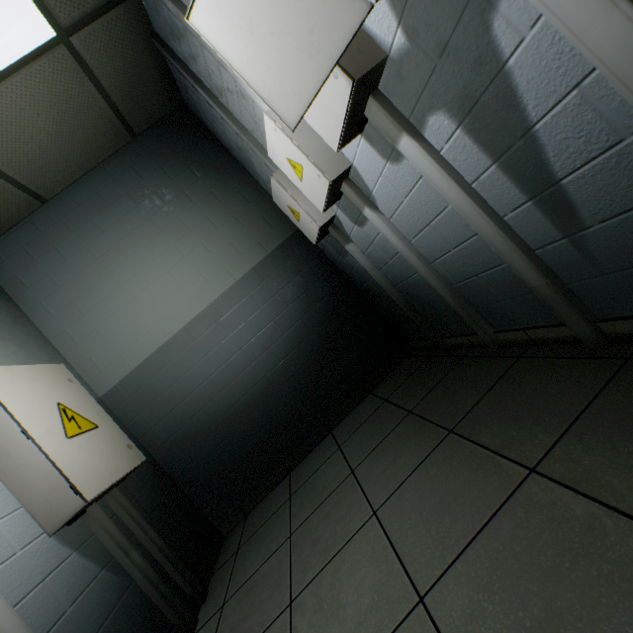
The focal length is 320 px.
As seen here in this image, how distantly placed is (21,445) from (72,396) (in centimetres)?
52

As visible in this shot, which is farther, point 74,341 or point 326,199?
point 74,341

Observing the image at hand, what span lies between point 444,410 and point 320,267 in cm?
181

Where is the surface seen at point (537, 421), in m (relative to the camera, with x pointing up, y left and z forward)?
(-0.37, -0.78, 1.12)

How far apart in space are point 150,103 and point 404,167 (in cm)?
272

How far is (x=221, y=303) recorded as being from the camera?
2.94 m

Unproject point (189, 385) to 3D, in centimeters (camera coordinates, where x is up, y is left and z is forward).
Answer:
(-61, 114, 283)

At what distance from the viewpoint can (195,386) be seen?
2832 millimetres

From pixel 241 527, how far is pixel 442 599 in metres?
2.17

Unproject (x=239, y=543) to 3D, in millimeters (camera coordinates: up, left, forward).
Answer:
(-1661, 561, 2316)

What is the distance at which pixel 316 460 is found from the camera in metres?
2.54

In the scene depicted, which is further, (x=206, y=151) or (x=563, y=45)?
(x=206, y=151)

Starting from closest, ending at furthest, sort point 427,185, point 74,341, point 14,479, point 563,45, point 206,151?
point 563,45 < point 427,185 < point 14,479 < point 74,341 < point 206,151

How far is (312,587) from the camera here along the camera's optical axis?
4.30 ft

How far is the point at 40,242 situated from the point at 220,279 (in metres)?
1.63

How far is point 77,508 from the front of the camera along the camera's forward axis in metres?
1.57

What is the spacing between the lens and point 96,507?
1829mm

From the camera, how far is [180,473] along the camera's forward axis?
108 inches

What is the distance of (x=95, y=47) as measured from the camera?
7.34ft

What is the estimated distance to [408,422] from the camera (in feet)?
6.09

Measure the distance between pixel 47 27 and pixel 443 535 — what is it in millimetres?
3404

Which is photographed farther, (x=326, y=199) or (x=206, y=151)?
(x=206, y=151)

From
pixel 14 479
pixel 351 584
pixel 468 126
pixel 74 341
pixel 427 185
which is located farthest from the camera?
pixel 74 341
